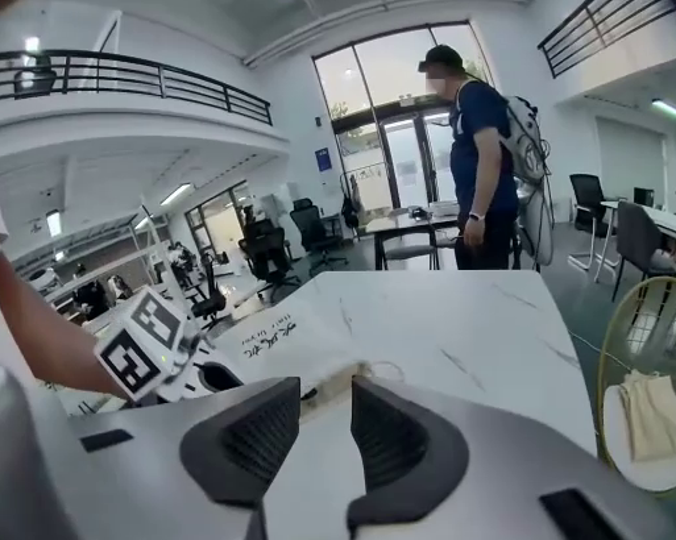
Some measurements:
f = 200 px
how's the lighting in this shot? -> Bright indoors, with daylight through the tall windows.
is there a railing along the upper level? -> Yes, a dark one.
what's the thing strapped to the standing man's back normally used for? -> It's a backpack, normally used for carrying things hands-free.
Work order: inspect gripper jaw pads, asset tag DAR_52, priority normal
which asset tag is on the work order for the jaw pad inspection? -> The asset tag is DAR_52.
I need to know which is nearer the camera, pixel 303,345 or the person at pixel 489,167. Return JSON. -> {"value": "pixel 303,345"}
